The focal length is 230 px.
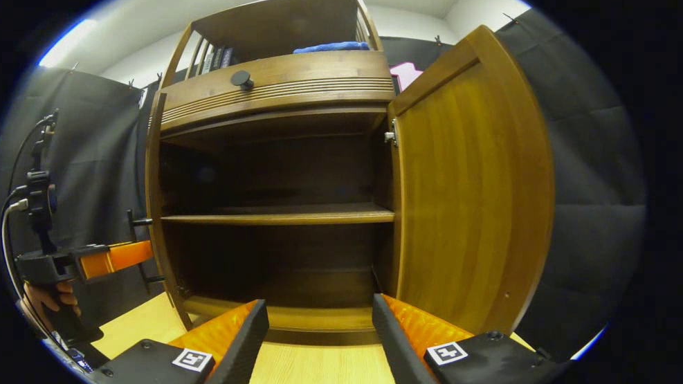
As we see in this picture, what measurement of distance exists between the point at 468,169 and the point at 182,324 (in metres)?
0.76

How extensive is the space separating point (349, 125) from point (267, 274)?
624 mm

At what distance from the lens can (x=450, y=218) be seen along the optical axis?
0.708ft

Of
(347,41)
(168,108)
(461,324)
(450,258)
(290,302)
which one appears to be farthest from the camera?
(347,41)

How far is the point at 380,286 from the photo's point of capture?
57.3cm

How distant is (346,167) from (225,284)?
60.5cm

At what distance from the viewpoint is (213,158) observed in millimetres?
686

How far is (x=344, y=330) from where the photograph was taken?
16.17 inches

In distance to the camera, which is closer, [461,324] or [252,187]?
[461,324]

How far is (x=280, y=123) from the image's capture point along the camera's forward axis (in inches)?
17.91

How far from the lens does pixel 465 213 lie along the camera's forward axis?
0.19 metres

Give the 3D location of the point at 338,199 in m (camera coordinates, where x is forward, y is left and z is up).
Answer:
(0.761, 0.009, -0.030)

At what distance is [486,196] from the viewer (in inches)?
6.18

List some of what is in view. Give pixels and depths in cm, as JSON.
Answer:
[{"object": "wooden shoe cabinet", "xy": [277, 101], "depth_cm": 37.3}, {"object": "round knob", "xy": [241, 79], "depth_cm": 33.8}, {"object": "blue cloth", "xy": [333, 47], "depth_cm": 39.9}]

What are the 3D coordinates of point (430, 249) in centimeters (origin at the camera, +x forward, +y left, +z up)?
(25.8, -11.6, -8.0)

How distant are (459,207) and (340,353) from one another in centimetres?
48.6

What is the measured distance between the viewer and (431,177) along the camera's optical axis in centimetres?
25.6
